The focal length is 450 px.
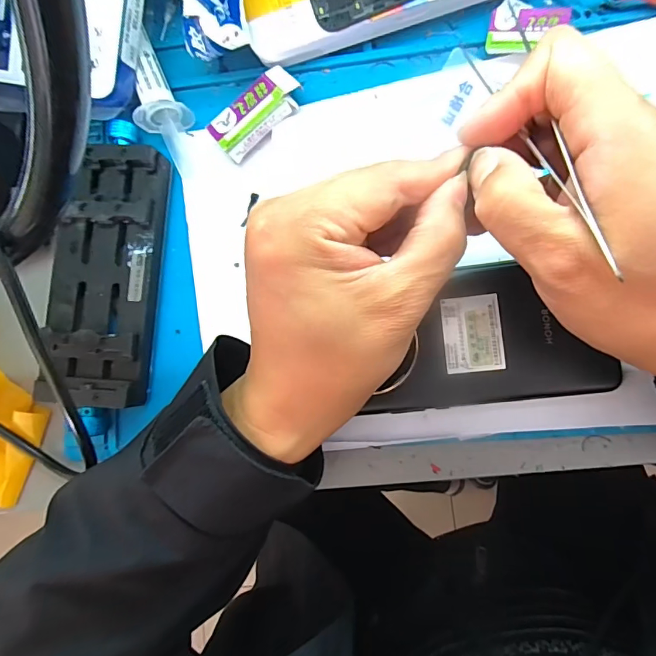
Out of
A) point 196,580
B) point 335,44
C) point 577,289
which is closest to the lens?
point 577,289

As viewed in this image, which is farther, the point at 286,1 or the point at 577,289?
the point at 286,1

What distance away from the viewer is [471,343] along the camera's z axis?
234mm

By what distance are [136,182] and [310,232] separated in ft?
0.582

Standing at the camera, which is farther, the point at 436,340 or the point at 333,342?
the point at 436,340

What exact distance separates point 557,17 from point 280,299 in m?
0.227

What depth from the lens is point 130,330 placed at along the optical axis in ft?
0.867

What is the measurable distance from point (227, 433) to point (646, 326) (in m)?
0.157

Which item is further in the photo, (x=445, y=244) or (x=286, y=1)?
(x=286, y=1)

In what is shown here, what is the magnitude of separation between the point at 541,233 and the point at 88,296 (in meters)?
0.250

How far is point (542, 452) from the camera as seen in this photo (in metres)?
0.232

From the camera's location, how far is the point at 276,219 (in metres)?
0.152

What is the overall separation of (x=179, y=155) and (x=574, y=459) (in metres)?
0.287

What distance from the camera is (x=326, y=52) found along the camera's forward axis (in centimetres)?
26.6

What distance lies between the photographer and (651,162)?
127 millimetres

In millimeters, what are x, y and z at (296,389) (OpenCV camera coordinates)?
(-11, 23, 170)

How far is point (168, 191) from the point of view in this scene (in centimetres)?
28.4

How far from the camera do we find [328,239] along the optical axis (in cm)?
15.0

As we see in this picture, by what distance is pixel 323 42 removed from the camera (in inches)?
10.31

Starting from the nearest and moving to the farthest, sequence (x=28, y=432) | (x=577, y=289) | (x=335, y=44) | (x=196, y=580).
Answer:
(x=577, y=289) → (x=196, y=580) → (x=335, y=44) → (x=28, y=432)

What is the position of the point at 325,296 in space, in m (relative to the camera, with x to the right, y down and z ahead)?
(0.000, -0.011, 0.155)

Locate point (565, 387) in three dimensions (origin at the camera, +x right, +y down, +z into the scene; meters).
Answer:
(0.126, 0.032, 0.225)

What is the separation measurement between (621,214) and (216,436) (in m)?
0.162
